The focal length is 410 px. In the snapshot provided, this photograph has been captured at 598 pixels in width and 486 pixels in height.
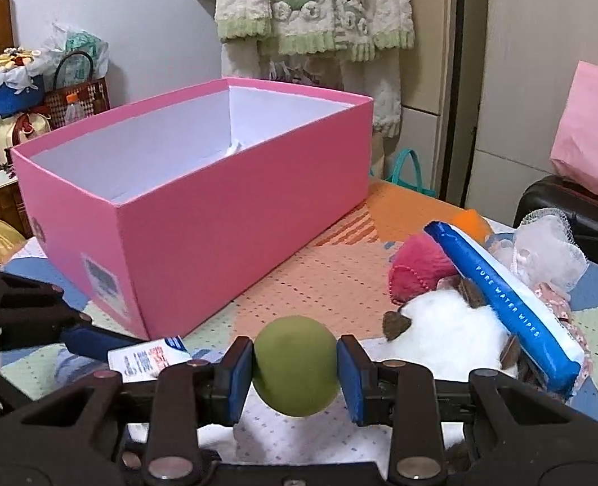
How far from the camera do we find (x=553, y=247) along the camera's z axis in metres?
0.255

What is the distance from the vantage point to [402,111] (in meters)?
1.291

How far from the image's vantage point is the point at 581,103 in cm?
71.1

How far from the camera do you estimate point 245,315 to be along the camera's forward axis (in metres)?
0.292

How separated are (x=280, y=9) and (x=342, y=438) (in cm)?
95.6

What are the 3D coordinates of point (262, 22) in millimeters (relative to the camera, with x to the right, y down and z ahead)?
(-82, -502, 861)

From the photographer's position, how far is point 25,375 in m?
0.232

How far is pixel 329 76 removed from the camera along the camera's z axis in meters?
1.356

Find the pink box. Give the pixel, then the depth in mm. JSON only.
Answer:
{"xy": [209, 211], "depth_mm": 256}

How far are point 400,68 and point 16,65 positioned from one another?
1.153 m

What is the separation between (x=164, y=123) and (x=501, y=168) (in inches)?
34.98

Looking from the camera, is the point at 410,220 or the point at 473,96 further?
the point at 473,96

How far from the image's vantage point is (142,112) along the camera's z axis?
0.407 metres

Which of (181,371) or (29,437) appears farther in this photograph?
(181,371)

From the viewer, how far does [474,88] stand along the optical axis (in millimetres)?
1228

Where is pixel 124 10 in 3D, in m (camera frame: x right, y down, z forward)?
(-0.601, -0.809, 1.206)

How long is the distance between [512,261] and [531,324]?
11.8cm

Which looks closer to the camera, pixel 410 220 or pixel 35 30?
pixel 410 220
